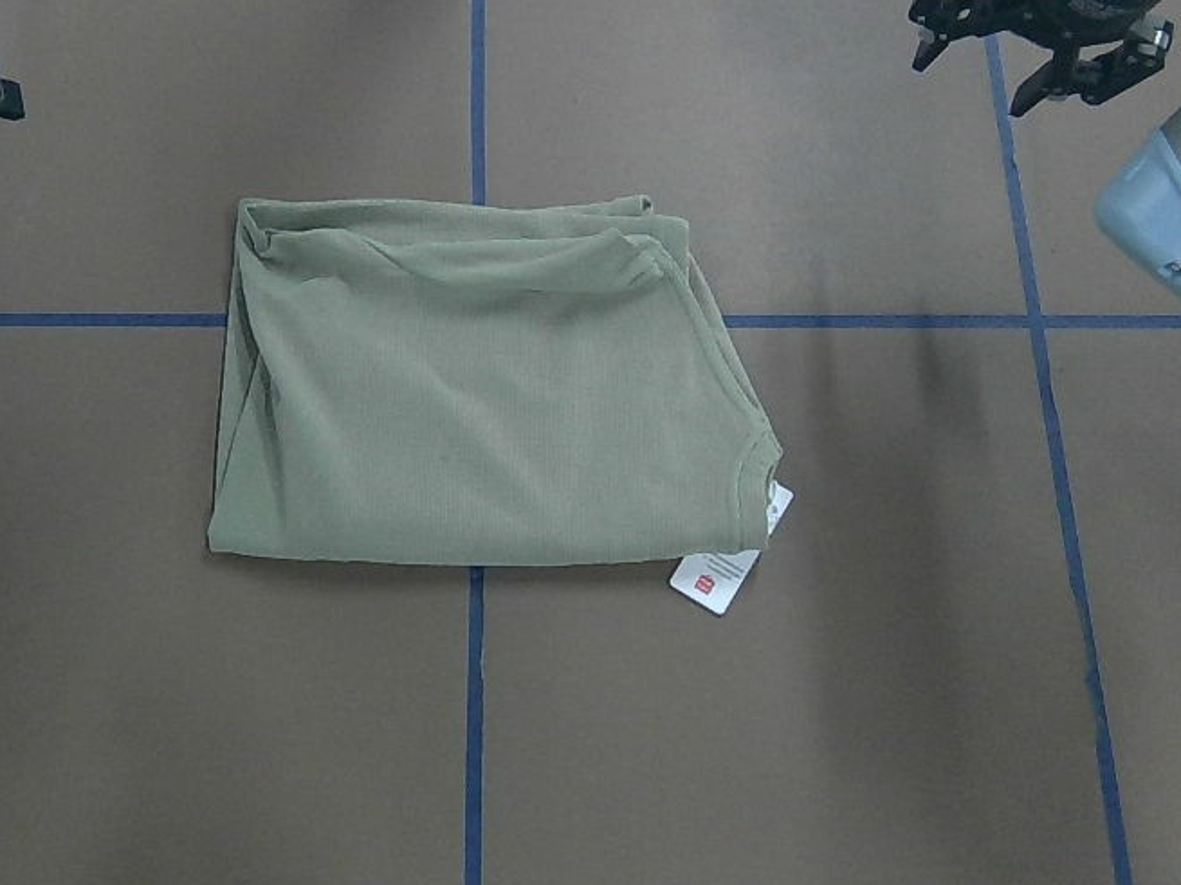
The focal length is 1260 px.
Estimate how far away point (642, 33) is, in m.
0.987
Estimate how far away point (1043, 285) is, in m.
0.909
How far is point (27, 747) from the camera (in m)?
0.790
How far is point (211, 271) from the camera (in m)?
0.910
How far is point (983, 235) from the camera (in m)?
0.931
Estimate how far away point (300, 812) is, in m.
0.779
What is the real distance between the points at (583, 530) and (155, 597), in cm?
28.3
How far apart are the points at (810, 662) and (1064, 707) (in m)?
0.161
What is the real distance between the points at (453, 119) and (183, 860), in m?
0.563
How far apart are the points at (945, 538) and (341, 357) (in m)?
0.424
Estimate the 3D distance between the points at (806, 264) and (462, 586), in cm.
35.0
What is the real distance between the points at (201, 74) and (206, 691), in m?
0.480
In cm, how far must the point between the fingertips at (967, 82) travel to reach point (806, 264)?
17.1
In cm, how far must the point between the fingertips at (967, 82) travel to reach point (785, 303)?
18.8
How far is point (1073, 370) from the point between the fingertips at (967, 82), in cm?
22.6
